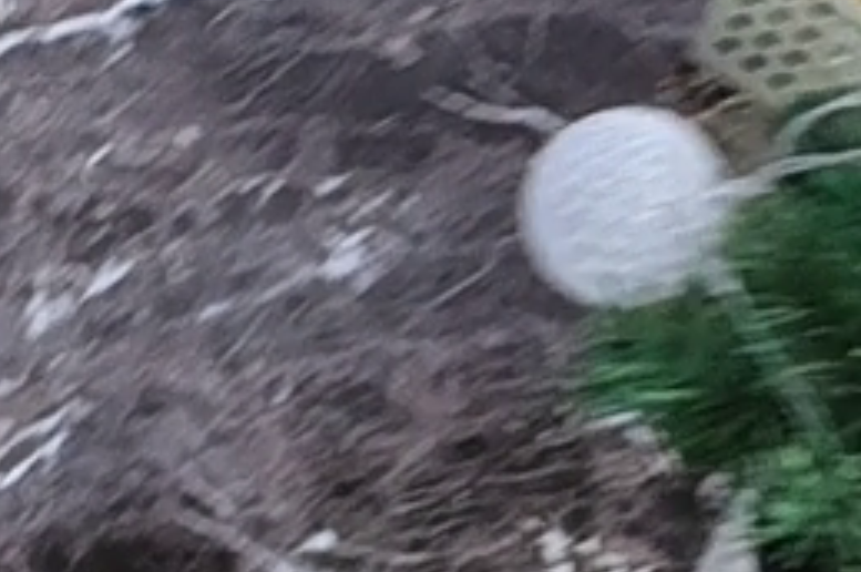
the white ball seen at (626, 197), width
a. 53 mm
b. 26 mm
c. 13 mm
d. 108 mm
a
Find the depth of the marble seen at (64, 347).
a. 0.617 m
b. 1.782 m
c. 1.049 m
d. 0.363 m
d
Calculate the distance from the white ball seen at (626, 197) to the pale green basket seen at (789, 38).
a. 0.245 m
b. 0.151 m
a
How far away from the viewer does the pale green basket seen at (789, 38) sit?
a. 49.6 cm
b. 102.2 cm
a
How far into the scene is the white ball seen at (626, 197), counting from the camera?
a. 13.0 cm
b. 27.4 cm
b
